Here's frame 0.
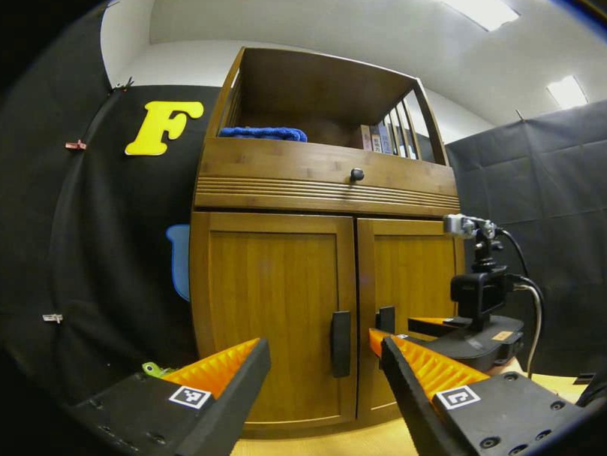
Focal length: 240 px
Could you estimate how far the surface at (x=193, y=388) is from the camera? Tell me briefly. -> About 0.077 m from the camera.
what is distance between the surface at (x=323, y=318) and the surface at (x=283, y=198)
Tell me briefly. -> roughly 0.238 m
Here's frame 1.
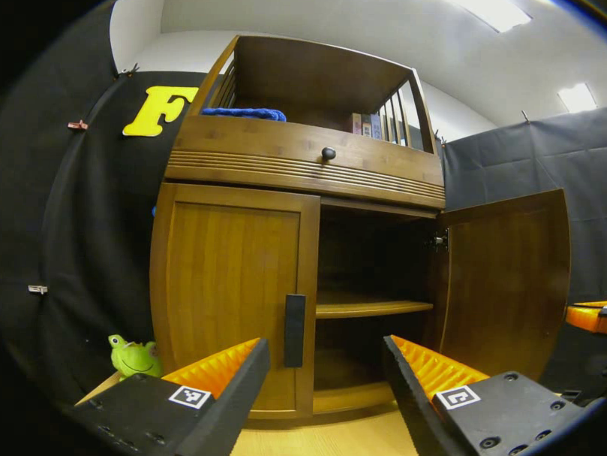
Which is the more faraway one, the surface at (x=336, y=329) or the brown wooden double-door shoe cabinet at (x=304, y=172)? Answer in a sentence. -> I'd go with the surface at (x=336, y=329).
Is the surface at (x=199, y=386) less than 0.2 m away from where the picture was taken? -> yes
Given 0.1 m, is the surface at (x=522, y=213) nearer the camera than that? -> no
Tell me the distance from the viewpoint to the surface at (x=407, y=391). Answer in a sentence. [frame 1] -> The surface at (x=407, y=391) sits about 0.078 m away.
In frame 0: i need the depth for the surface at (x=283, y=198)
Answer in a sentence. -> The camera is 0.399 m from the surface at (x=283, y=198).
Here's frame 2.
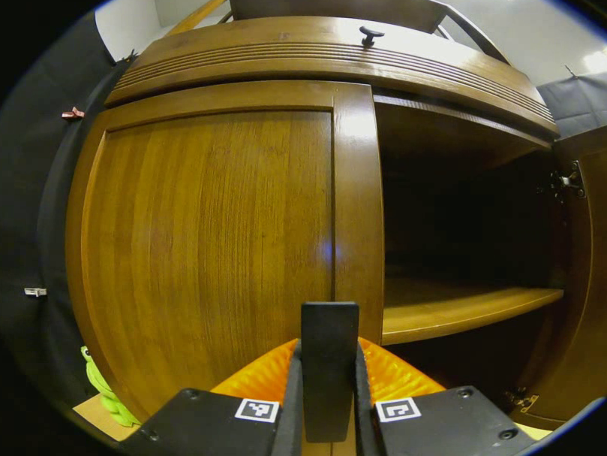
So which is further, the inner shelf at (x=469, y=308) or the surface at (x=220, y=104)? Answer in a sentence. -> The inner shelf at (x=469, y=308) is further away.
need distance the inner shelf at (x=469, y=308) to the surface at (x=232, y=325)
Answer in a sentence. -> It's about 0.261 m.
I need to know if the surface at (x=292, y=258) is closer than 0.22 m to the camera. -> yes
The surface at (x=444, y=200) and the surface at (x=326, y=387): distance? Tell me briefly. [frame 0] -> roughly 0.507 m
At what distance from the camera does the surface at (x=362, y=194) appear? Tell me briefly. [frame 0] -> Roughly 0.430 m.
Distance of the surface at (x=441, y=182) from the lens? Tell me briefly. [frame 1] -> 0.466 m, roughly.
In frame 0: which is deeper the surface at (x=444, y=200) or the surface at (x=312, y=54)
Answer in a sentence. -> The surface at (x=312, y=54) is deeper.
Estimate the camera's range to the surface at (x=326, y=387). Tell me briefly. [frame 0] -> Around 0.350 m.
